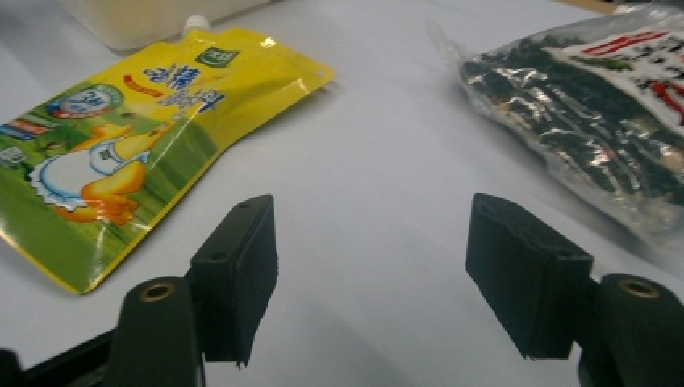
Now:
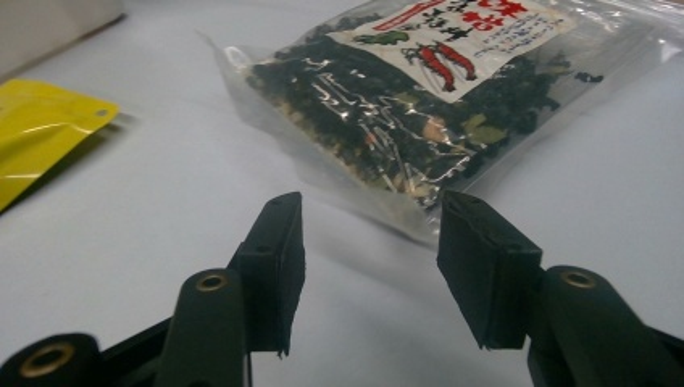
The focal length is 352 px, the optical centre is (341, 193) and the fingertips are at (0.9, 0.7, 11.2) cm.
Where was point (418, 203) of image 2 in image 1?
[659, 223]
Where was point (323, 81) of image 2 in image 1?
[554, 92]
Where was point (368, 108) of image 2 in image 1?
[605, 126]
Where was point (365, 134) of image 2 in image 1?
[602, 149]
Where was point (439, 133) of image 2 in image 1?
[678, 163]
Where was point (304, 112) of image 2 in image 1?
[525, 115]
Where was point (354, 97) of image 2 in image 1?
[587, 113]
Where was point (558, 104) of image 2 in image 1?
out of view
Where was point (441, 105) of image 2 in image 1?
[680, 139]
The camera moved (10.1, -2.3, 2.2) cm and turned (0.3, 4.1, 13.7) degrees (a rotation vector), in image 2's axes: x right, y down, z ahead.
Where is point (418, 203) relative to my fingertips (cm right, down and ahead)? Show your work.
Same point in image 1: (659, 223)
Lens distortion: small
Corrected for the turn = (659, 223) rotated by (-0.3, -4.1, -13.7) degrees = (615, 154)
Parallax in x = 615 − 418 = 197 px
Pixels from centre = 615 − 341 = 274 px
Depth = (focal length × move right − pixels from centre × move ahead) ÷ parallax = (352 × 10.1 − 274 × 2.2) ÷ 197 = (3555.2 − 602.8) ÷ 197 = 2952.4 ÷ 197 = 15.0 cm
Right of the camera = (x − centre x) × depth ÷ focal length = (418 − 341) × 15.0 ÷ 352 = 3.3 cm
Down from the camera = (y − centre y) × depth ÷ focal length = (203 − 193) × 15.0 ÷ 352 = 0.4 cm
Offset = (right, down, depth) − fingertips = (3.3, 0.4, 15.0) − (0.9, 0.7, 11.2) = (2.4, -0.3, 3.8) cm
If I closed now, would that point be between the fingertips? no
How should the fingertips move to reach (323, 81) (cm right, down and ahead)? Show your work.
Same point in image 1: (554, 92)
Lens distortion: small
Corrected for the turn = (554, 92) rotated by (-0.3, -4.1, -13.7) degrees = (493, 55)
Parallax in x = 493 − 323 = 170 px
Pixels from centre = 493 − 341 = 152 px
Depth = (focal length × move right − pixels from centre × move ahead) ÷ parallax = (352 × 10.1 − 152 × 2.2) ÷ 170 = (3555.2 − 334.4) ÷ 170 = 3220.8 ÷ 170 = 18.9 cm
Right of the camera = (x − centre x) × depth ÷ focal length = (323 − 341) × 18.9 ÷ 352 = -1.0 cm
Down from the camera = (y − centre y) × depth ÷ focal length = (81 − 193) × 18.9 ÷ 352 = -6.0 cm
Offset = (right, down, depth) − fingertips = (-1.0, -6.0, 18.9) − (0.9, 0.7, 11.2) = (-1.9, -6.7, 7.7) cm
If I closed now, would that point be between the fingertips? no
